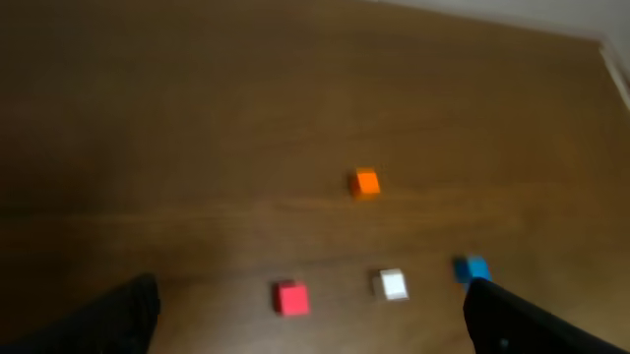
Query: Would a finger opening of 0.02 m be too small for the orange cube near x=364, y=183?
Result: Yes.
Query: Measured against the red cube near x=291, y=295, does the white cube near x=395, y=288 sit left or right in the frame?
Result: right
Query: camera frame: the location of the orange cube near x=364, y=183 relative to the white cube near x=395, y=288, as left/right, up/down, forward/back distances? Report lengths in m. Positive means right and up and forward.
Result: [-0.026, +0.113, +0.043]
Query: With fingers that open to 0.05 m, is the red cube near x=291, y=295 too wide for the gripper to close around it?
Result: No.
